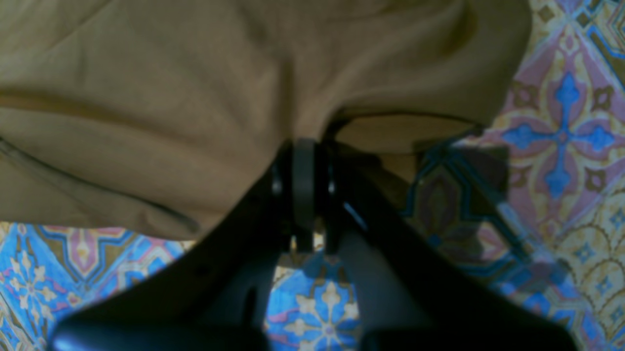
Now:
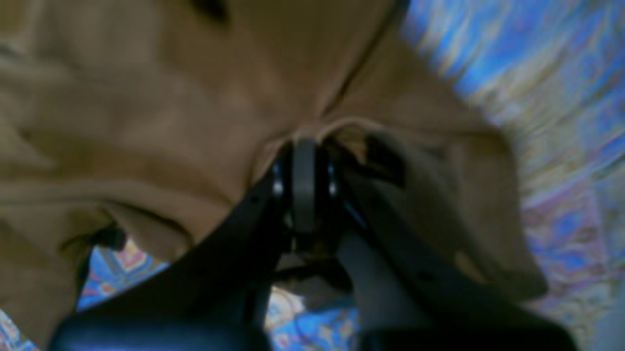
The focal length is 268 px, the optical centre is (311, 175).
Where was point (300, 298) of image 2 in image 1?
hidden
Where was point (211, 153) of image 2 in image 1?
[121, 125]
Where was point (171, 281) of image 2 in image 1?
on the gripper
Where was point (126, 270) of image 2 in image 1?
[81, 275]
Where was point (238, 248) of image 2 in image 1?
on the gripper
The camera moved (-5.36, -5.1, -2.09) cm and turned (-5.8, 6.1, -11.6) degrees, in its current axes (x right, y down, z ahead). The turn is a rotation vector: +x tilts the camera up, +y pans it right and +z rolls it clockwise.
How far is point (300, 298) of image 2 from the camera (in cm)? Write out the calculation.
Same point in image 1: hidden, so can't triangulate
Depth ~ 19.3 cm
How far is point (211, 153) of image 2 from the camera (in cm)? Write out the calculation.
Same point in image 1: (121, 125)
Lens distortion: small
Corrected for the turn = (121, 125) rotated by (5.8, -6.1, 11.6) degrees = (86, 45)
Parallax in x = 86 - 211 = -125 px
Pixels from centre = 86 - 311 = -225 px
Depth = (focal length * move right - pixels from centre * move ahead) / parallax = (268 * (-5.36) - (-225) * (-2.09)) / (-125) = (-1436.48 - 470.25) / (-125) = -1906.73 / (-125) = 15.3 cm
